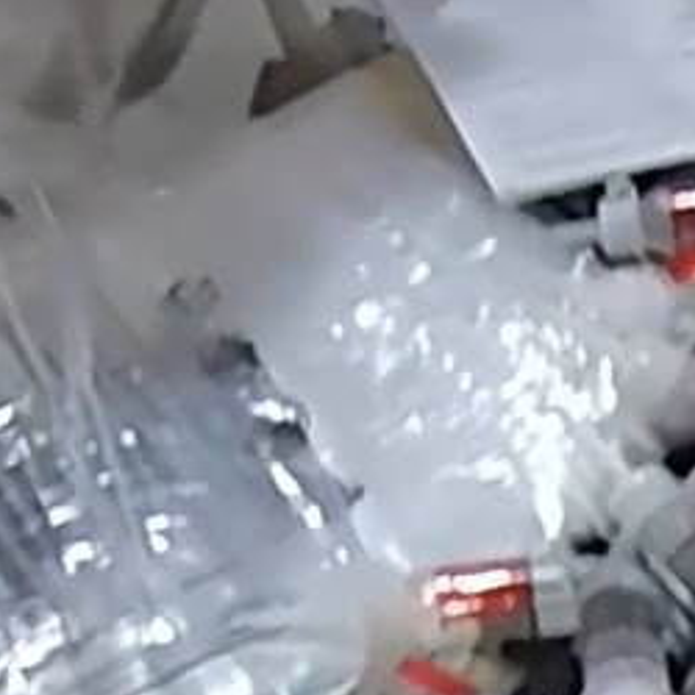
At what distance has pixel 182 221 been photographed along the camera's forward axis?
76.5 cm

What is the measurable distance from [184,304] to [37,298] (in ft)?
0.202

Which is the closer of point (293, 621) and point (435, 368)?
point (293, 621)

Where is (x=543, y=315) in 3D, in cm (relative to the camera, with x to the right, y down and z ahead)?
(7.1, -1.2, 66.7)

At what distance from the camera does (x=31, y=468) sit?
66.2 cm

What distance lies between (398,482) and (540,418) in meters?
0.056

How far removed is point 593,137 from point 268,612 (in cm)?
26.9

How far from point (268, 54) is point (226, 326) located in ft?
0.980

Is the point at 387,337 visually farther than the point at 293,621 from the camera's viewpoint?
Yes

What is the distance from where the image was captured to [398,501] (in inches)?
25.58

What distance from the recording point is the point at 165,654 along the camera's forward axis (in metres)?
0.598

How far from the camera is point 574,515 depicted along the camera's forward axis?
62.5cm

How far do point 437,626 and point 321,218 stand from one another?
214 mm

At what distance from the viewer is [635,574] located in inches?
23.75

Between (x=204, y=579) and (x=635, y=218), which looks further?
(x=635, y=218)

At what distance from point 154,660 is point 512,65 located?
0.353 m

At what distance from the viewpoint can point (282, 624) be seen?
0.607 meters

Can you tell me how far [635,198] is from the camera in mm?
729

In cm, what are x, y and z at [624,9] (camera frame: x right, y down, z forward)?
(13.4, -16.4, 88.1)

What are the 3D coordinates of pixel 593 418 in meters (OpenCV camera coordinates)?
(0.085, 0.025, 0.639)

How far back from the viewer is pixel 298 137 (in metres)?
0.804
